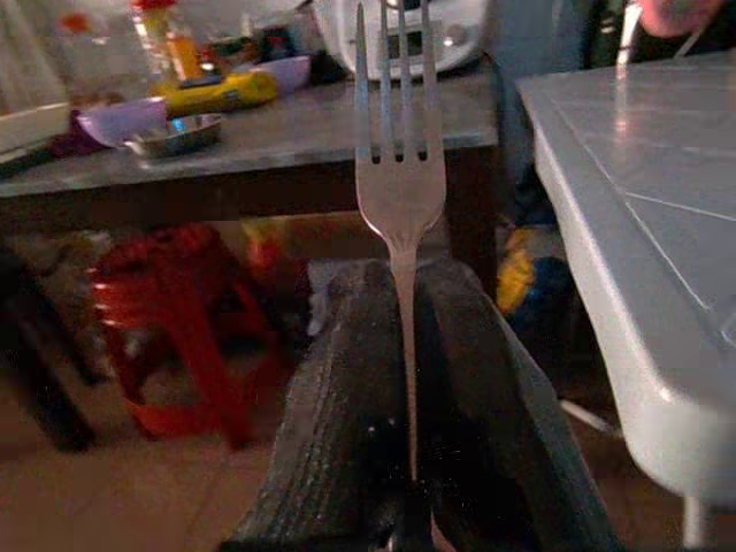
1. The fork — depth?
approximately 112 millimetres
